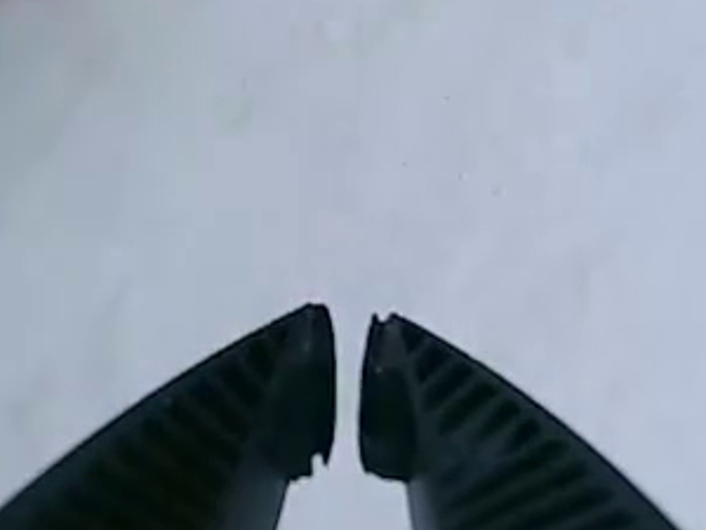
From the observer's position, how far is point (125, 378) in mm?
233

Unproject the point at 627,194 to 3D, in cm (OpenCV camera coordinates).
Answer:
(6.7, -1.7, 26.0)

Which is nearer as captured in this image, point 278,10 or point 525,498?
point 525,498

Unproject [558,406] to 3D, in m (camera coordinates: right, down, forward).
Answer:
(0.049, 0.033, 0.257)

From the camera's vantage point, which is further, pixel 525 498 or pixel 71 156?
pixel 71 156

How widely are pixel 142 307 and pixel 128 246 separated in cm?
1.4

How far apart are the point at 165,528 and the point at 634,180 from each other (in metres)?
0.191

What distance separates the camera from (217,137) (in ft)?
0.777

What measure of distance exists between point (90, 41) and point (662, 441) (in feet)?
0.536

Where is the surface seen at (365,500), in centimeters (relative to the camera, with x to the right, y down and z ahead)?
(0.3, 5.3, 24.7)

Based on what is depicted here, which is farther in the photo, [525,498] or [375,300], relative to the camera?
[375,300]

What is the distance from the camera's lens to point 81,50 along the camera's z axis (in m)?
0.230

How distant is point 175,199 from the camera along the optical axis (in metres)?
0.235

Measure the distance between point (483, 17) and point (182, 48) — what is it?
7.2 centimetres

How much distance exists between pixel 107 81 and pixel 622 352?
136mm

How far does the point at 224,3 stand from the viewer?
0.777ft

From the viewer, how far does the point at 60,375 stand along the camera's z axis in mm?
230

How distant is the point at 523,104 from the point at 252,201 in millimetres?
69

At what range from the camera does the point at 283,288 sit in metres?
0.241

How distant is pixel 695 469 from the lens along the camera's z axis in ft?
0.870

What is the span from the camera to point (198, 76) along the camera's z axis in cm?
23.6
